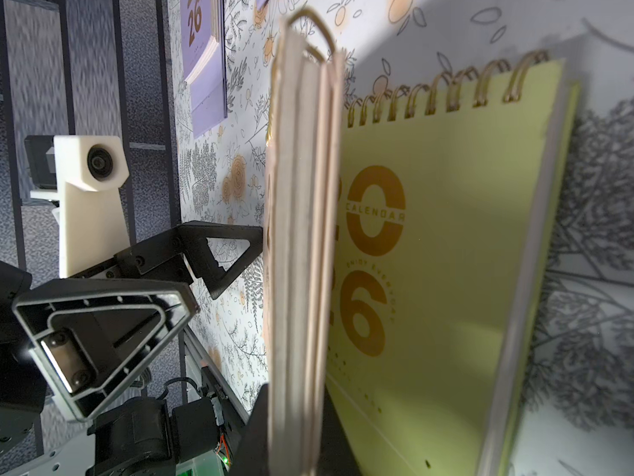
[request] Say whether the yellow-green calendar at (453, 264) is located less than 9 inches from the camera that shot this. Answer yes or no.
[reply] Yes
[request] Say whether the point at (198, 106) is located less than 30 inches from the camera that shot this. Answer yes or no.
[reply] Yes
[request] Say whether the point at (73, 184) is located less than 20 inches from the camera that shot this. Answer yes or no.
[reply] Yes
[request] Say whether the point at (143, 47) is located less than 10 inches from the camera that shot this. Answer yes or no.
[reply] No
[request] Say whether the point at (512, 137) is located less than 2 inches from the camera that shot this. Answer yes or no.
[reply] No
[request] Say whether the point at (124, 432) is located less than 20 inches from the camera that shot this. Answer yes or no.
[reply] Yes
